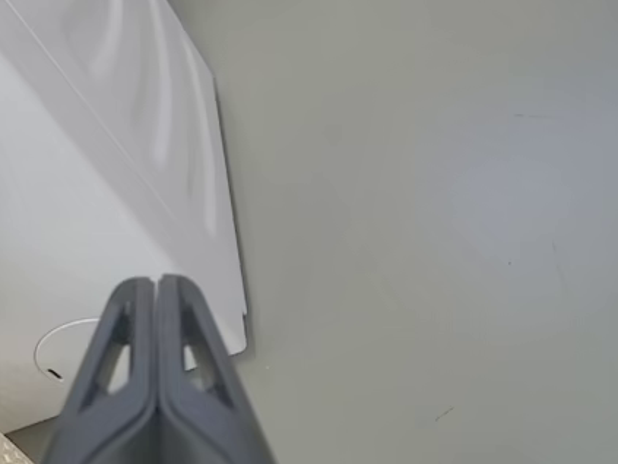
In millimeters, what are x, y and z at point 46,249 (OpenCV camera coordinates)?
(-172, 14, 452)

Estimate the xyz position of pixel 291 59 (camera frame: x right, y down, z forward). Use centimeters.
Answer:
(-1.8, -19.3, 80.5)

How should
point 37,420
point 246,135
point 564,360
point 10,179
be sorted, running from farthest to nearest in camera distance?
point 246,135
point 37,420
point 564,360
point 10,179

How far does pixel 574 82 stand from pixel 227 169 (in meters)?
0.315

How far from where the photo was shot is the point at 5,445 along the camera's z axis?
19.56 inches

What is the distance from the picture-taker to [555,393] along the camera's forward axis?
1.562ft

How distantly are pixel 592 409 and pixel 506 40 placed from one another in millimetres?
360

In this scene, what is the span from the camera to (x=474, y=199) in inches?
23.42

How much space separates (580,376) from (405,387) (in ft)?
0.342

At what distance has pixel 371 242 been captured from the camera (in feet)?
1.988

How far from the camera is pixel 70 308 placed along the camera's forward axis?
49.7 cm

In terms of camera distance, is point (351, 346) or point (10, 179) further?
point (351, 346)

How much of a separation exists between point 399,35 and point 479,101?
0.477ft

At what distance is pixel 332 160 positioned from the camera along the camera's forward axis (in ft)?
2.244

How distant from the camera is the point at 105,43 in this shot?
1.638 feet

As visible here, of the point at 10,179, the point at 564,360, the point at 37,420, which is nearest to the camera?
the point at 10,179

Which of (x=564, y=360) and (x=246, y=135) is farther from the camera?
(x=246, y=135)

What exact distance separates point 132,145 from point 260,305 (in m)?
0.195

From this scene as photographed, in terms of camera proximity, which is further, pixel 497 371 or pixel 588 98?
pixel 588 98

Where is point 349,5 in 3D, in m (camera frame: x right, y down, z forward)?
(0.047, -0.257, 0.825)

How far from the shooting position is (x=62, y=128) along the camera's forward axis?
15.29 inches

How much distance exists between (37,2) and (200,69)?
35.1cm

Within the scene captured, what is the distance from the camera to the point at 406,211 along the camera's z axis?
61.3 cm
